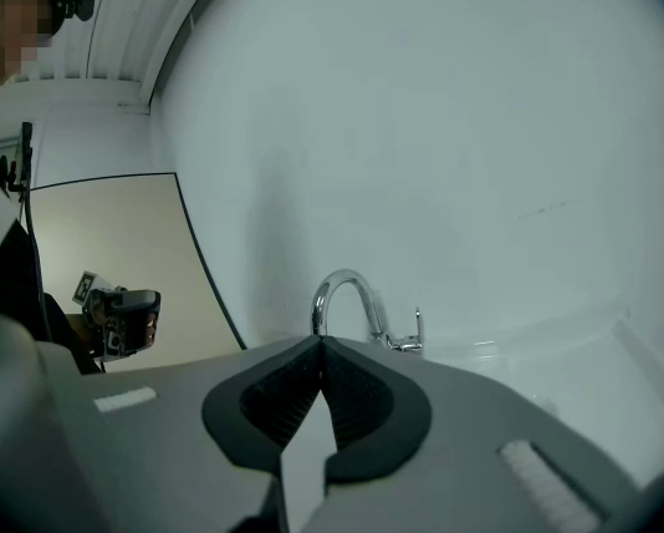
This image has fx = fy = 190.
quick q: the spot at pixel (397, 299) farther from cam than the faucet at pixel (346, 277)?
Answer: yes
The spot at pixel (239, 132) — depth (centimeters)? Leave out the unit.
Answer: 49.6
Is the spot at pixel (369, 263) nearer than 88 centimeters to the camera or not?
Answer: yes
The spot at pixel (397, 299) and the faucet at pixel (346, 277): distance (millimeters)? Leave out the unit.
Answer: 149
